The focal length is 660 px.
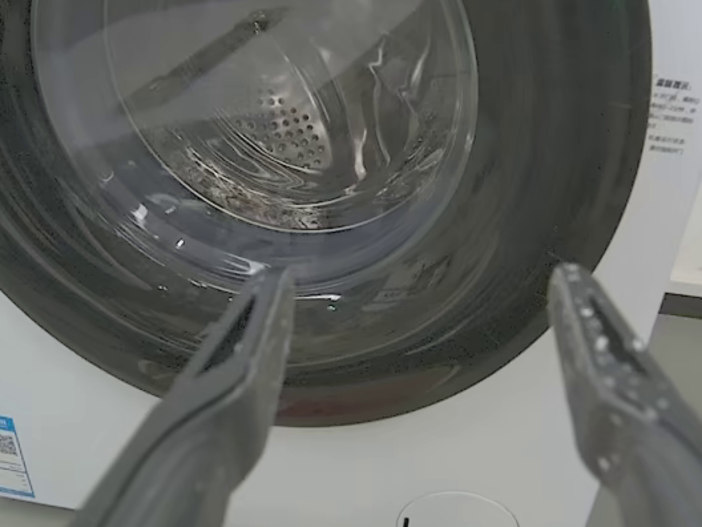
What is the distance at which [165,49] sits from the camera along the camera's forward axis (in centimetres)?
47.5

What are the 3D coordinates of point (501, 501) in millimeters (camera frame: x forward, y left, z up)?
(592, -137, -217)

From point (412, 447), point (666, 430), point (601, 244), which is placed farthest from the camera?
point (412, 447)

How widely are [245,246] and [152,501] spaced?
0.451 m

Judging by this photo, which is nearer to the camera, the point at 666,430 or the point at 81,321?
the point at 666,430

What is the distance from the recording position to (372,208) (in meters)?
0.487

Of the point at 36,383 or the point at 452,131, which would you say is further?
the point at 36,383

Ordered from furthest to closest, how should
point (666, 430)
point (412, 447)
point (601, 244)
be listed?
point (412, 447), point (601, 244), point (666, 430)

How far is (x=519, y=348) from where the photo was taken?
44.8cm

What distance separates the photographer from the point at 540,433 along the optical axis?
0.546 meters

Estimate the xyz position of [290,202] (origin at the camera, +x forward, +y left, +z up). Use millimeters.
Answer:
(512, 47, 48)

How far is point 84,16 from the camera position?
1.501ft

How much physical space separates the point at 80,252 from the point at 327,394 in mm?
214

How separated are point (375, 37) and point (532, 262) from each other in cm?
18.3

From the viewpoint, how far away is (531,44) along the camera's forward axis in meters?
0.362

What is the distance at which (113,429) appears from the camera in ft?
2.070

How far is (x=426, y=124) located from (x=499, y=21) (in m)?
0.095

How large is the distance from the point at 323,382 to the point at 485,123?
0.229m

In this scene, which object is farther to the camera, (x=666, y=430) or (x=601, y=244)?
(x=601, y=244)

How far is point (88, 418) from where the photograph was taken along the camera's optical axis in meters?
0.634

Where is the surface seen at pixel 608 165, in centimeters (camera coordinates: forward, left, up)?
(36.9, -14.9, 5.8)

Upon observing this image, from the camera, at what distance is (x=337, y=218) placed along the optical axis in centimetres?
50.2

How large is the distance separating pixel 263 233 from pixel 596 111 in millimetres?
269
